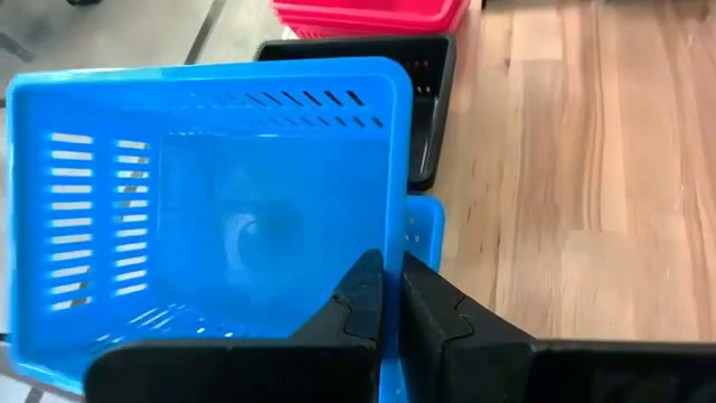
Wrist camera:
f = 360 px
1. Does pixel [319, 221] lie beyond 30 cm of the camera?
nope
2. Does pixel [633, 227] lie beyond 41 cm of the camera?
nope
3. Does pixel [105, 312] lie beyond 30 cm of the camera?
nope
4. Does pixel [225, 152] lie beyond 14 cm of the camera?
yep
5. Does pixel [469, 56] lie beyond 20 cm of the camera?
yep
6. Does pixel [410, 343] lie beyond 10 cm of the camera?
nope
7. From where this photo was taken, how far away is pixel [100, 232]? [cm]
17.5 cm
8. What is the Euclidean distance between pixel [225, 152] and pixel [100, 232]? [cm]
7.1 cm
